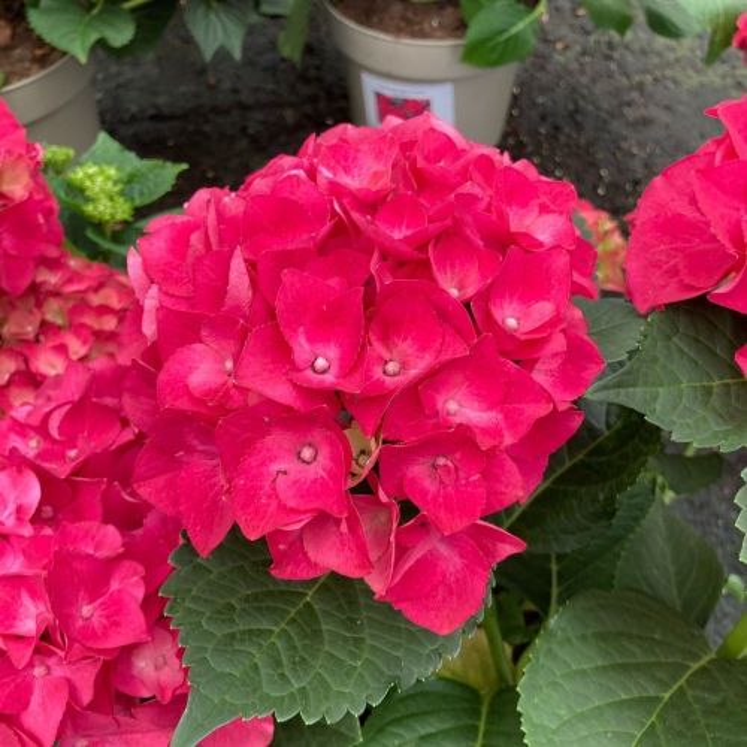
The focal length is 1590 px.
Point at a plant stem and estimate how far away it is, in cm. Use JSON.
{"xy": [498, 647], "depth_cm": 72.1}
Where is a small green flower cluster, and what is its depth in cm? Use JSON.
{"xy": [102, 193], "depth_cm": 80.1}
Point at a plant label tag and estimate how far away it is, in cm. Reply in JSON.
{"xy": [405, 99], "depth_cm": 120.4}
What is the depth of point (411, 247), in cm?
56.9
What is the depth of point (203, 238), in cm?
59.6
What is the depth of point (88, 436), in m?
0.645
